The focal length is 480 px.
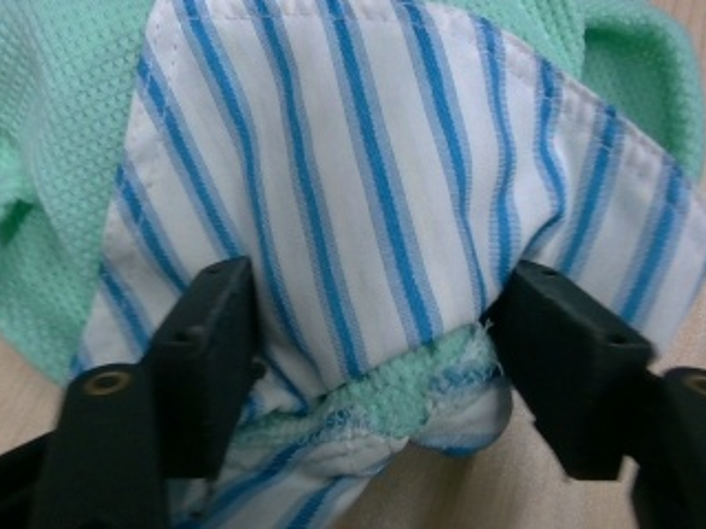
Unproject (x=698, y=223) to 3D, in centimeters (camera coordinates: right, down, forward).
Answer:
(5.9, -0.7, 8.3)

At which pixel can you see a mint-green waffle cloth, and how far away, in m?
(31, 113), 0.092 m

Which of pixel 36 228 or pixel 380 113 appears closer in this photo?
pixel 380 113

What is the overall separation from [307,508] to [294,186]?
0.05 metres

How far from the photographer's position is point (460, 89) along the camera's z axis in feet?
0.26

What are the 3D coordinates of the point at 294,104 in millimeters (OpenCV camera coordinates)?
(-10, -26, 79)

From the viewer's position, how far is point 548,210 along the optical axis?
0.273 ft

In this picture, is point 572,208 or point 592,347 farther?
point 572,208

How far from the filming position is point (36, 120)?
0.297ft

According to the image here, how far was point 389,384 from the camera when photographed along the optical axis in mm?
79

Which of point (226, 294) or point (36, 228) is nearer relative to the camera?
point (226, 294)

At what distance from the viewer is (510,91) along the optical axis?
0.08 meters

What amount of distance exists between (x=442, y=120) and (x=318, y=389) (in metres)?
0.05

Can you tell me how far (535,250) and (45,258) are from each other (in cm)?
9.7

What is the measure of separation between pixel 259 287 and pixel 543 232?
0.05 meters

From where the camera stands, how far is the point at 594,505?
104 millimetres

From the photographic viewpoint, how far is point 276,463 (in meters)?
0.08

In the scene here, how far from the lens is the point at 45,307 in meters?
0.10
